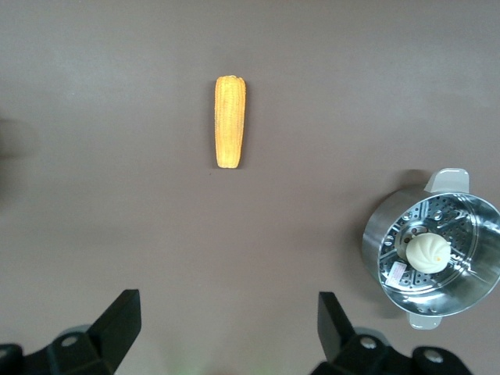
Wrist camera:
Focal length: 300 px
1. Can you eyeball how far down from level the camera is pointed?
77 degrees
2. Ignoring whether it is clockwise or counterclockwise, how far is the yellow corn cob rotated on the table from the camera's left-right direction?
89 degrees
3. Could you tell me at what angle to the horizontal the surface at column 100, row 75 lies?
0 degrees
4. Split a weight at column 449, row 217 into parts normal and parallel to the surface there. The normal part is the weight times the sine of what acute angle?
89 degrees
